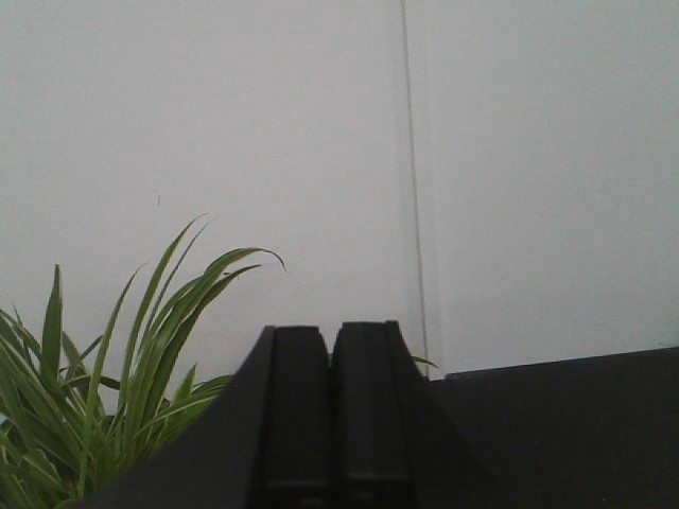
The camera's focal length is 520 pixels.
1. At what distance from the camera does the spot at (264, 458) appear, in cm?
Maybe 7.8 cm.
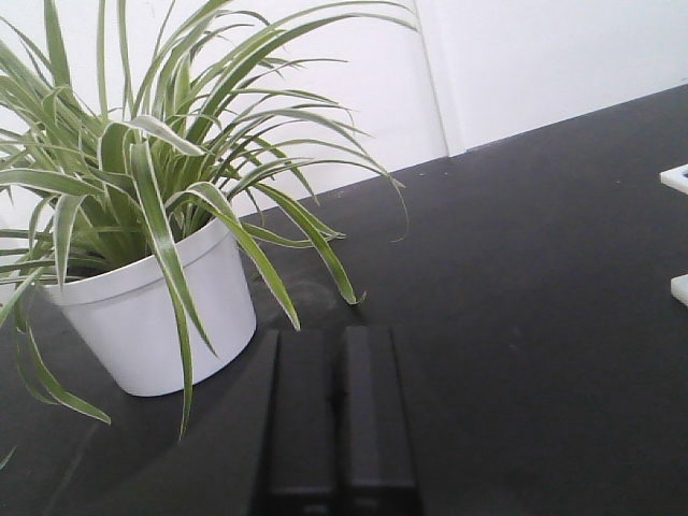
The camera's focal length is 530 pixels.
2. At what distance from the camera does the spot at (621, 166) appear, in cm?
Maybe 61.5 cm.
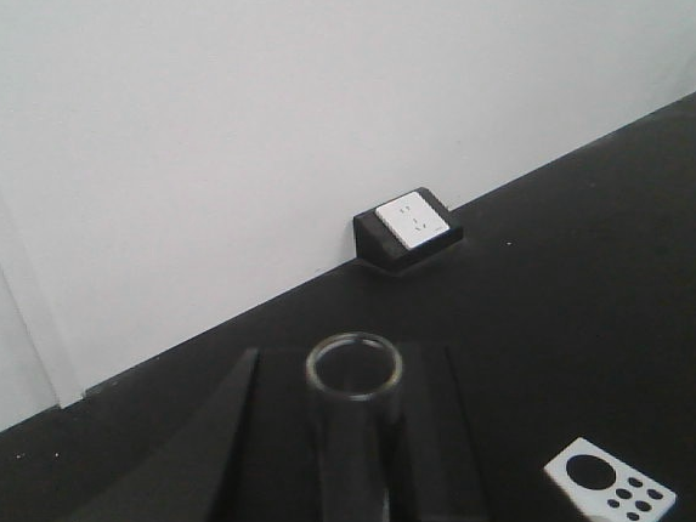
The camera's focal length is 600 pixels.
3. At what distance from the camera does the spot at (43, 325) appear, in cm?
Maybe 64.5 cm.
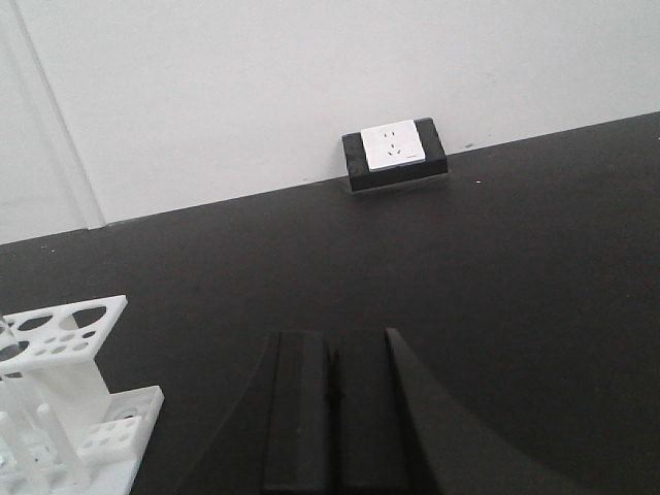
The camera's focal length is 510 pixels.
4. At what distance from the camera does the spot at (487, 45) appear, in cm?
Maybe 77.4 cm.
